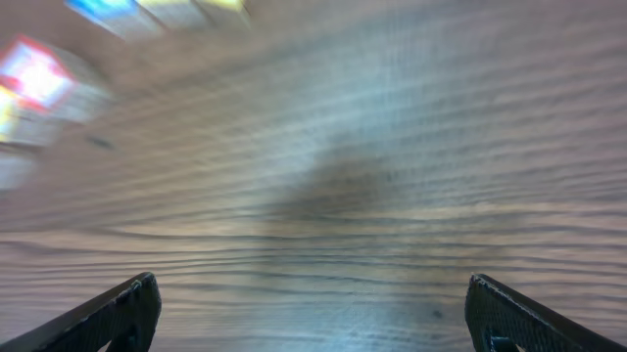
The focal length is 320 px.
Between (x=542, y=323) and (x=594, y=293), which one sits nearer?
(x=542, y=323)

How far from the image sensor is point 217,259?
0.636 ft

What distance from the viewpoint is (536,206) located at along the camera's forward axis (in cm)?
17.0

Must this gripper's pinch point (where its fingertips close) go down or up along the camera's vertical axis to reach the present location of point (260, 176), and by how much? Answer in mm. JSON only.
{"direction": "up", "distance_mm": 34}

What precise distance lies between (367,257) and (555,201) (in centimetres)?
10.5

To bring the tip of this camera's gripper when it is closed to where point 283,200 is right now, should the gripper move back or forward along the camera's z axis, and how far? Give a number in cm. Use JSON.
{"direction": "forward", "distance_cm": 9.3}

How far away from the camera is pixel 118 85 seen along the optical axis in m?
0.198

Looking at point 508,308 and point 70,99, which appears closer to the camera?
point 508,308

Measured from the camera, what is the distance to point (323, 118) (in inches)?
7.19

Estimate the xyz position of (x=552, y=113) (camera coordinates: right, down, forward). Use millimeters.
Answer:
(128, -32, 167)

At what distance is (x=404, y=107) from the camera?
0.580 feet

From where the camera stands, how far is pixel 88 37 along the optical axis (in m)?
0.199

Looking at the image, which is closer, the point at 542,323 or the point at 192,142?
the point at 542,323

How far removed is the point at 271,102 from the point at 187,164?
0.064m

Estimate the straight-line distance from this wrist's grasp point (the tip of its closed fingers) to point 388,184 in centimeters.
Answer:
10.0

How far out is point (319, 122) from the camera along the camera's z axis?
0.183 m

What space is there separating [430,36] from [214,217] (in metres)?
0.162

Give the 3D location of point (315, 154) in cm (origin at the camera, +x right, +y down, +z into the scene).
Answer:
(0.3, -1.1, 18.4)

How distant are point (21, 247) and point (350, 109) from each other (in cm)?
23.5

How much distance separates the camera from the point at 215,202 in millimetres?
193

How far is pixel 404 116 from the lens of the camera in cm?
17.7

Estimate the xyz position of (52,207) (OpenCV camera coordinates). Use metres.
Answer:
(-0.170, 0.022, 0.207)

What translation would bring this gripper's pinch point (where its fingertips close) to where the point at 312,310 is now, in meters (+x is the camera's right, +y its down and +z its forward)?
(0.001, 0.046, 0.093)

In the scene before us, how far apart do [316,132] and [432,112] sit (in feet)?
0.213

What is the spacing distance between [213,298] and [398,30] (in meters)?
0.192
